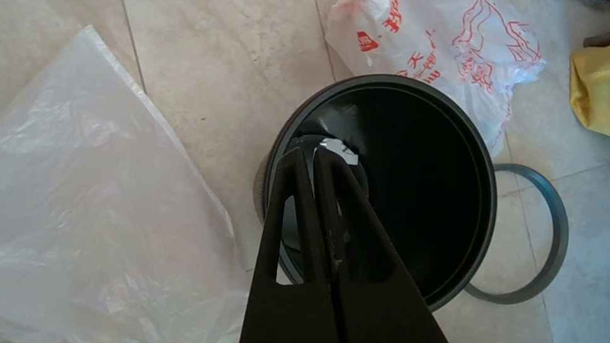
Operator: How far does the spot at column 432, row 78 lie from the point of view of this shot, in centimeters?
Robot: That's 59.4 centimeters.
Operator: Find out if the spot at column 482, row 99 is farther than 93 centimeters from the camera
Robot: No
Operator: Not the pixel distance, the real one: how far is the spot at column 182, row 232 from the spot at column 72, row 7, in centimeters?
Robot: They're about 40.6 centimeters apart.
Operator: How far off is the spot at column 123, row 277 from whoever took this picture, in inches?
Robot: That's 15.4 inches.
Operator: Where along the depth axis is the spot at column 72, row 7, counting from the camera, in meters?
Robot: I'd estimate 0.591 meters.
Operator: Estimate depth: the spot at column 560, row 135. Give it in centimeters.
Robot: Roughly 81.1 centimeters from the viewpoint.
